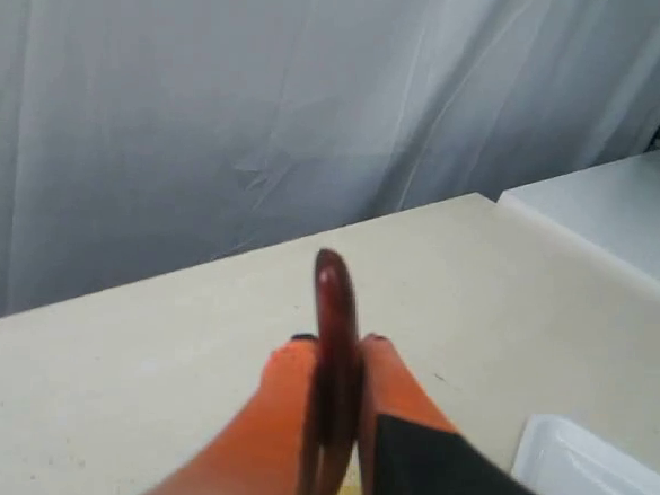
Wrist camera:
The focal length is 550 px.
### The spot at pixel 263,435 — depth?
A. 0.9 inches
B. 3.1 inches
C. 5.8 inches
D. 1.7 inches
B

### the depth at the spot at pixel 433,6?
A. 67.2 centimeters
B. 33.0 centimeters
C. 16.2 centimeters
A

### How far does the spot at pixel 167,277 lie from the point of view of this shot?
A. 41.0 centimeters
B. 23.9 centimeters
A

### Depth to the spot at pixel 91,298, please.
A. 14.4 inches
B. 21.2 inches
A

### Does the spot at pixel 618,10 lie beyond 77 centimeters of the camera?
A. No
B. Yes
B

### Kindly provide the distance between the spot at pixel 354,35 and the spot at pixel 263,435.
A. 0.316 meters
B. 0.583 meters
B

